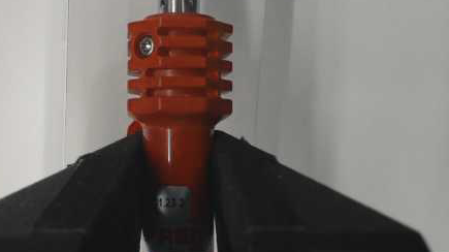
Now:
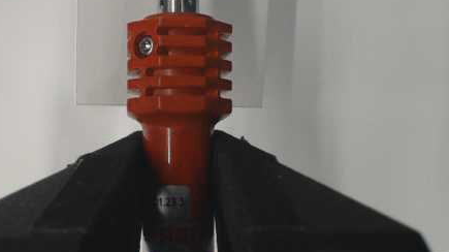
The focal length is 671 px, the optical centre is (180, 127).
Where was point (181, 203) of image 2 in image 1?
moved
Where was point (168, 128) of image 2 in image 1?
moved
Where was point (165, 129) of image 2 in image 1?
moved
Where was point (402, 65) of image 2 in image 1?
hidden
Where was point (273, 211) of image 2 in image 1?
on the gripper
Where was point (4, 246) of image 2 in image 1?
on the gripper
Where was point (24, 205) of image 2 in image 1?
on the gripper
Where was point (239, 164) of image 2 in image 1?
on the gripper
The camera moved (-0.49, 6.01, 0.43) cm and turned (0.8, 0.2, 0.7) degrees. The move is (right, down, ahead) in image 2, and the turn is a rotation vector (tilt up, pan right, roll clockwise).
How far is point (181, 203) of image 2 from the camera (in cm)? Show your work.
Match in image 1: it moved, so can't triangulate
Depth by eye: about 14.6 cm
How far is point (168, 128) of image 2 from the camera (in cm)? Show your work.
Match in image 1: it moved, so can't triangulate
Depth by eye: about 14.7 cm
